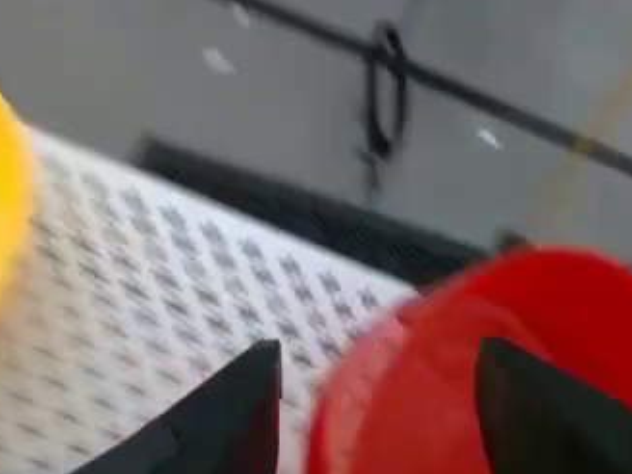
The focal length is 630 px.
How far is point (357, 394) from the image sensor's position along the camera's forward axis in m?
0.148

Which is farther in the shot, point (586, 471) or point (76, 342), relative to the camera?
point (76, 342)

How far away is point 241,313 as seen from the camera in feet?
0.734

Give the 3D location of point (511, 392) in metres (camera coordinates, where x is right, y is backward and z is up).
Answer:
(0.028, -0.089, -0.022)

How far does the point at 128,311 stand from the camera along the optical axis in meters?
0.214

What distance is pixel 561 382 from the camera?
0.085 metres

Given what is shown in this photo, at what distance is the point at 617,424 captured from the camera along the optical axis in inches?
2.83

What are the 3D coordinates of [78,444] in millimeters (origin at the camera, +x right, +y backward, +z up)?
(-73, -188, -63)

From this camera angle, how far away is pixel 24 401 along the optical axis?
19.1cm

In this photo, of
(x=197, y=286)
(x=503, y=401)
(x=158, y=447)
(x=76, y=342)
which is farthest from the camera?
(x=197, y=286)

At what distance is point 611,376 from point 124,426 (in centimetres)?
14.5

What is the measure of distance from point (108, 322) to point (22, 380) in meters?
0.032

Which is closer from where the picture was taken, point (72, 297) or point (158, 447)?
point (158, 447)

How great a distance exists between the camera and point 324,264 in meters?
0.240

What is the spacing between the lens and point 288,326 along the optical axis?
0.225 metres

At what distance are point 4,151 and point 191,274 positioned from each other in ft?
0.241

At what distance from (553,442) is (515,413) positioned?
0.011 metres

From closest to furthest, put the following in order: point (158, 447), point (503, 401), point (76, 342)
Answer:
1. point (158, 447)
2. point (503, 401)
3. point (76, 342)

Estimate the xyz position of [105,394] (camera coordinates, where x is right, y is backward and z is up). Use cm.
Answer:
(-6.8, -19.8, -5.0)

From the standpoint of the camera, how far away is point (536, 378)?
0.087 m

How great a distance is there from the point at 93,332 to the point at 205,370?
0.039 metres

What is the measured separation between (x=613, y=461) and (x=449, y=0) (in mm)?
786
